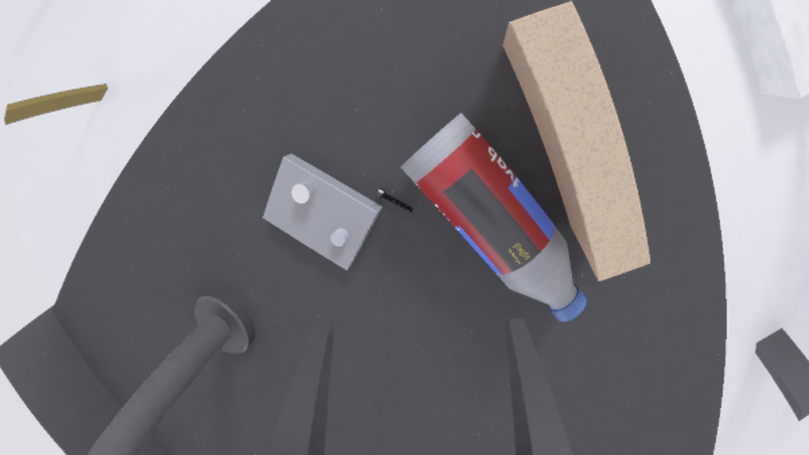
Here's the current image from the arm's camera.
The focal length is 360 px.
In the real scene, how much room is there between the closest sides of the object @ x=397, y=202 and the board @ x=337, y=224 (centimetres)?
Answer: 0.7 cm.
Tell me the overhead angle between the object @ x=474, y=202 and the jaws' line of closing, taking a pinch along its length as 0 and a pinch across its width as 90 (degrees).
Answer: 47 deg.
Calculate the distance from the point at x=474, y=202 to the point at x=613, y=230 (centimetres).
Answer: 8.9 cm.
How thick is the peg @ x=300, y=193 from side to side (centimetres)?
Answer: 1.7 cm.
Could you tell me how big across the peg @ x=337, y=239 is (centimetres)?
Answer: 1.3 cm.
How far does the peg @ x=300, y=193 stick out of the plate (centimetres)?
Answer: 1.3 cm.
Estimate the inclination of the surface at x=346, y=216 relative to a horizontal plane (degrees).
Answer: 0 deg.
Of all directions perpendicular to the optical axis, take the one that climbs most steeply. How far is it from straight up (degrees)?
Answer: 64 deg.
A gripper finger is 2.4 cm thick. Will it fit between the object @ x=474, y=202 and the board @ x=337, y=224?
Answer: Yes.
